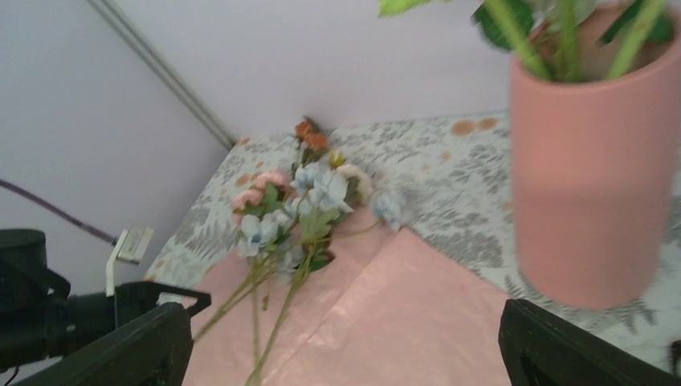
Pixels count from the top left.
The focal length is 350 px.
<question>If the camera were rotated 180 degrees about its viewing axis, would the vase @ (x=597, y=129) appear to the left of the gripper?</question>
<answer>Yes</answer>
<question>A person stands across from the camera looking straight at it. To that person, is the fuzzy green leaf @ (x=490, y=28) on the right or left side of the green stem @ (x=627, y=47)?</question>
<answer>Right</answer>
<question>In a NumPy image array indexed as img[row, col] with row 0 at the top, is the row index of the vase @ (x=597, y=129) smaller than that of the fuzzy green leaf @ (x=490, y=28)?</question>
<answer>No</answer>
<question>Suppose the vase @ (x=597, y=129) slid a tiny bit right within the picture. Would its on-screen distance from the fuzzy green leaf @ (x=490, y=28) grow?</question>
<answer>Yes</answer>
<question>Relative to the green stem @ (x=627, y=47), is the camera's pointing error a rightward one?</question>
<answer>No</answer>
